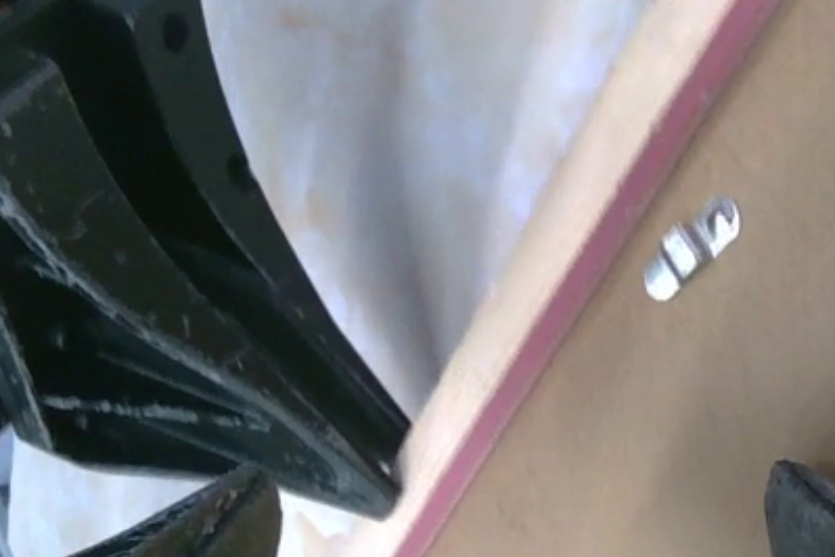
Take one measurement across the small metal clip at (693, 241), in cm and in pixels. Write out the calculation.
True size: about 2.4 cm
Edge pixels: (646, 287), (734, 204)
Size in pixels = sqrt((734 - 646)^2 + (287 - 204)^2) = 121 px
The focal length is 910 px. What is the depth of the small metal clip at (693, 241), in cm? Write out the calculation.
Depth = focal length * true size / size in pixels = 910 * 2.4 / 121 = 18.0 cm
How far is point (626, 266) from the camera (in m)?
0.182
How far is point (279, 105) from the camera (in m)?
0.284
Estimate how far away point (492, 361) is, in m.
0.190
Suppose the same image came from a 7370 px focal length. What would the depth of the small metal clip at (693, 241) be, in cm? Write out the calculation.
Depth = focal length * true size / size in pixels = 7370 * 2.4 / 121 = 146.2 cm
